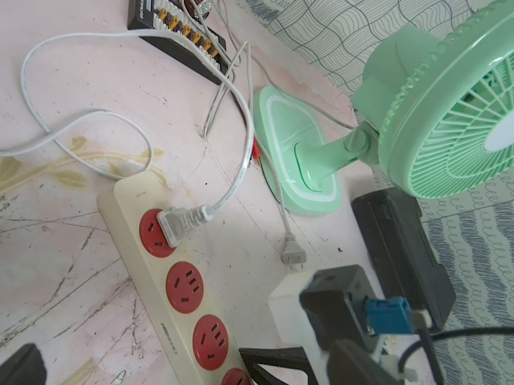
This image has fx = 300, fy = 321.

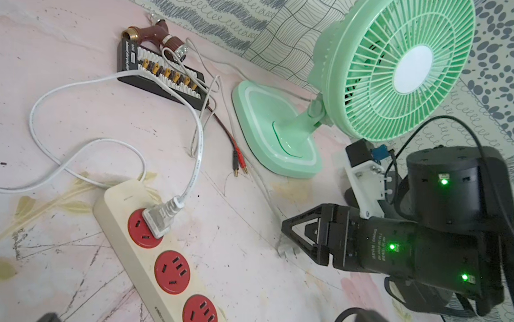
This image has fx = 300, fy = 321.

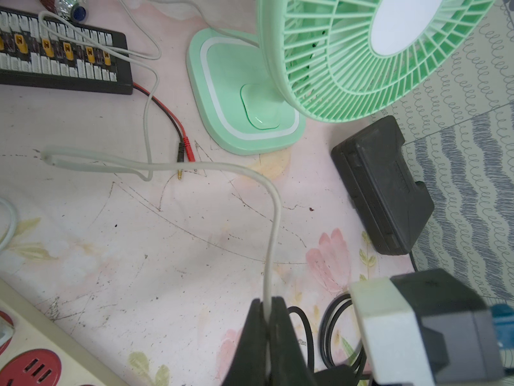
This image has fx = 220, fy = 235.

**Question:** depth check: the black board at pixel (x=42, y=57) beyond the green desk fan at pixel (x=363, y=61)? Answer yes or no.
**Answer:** yes

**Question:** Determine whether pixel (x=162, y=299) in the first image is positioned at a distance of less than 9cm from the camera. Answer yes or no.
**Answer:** no

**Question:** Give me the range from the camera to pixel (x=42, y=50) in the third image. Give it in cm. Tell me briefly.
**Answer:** Maybe 23.0cm.

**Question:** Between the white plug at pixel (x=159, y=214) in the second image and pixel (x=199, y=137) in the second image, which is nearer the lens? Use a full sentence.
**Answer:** It's the white plug at pixel (x=159, y=214) in the second image.

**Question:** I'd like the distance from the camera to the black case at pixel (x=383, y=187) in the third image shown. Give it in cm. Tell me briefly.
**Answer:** 39.7cm from the camera.

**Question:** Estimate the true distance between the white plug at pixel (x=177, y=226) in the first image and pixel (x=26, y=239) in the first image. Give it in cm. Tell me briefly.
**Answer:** Best guess: 10.7cm.

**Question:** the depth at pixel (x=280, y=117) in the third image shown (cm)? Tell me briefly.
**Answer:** Looks like 36.3cm.

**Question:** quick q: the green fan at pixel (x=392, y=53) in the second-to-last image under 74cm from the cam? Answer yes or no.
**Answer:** yes

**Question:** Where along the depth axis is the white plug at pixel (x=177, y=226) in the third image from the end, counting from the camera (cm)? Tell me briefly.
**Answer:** Roughly 22.8cm from the viewpoint.

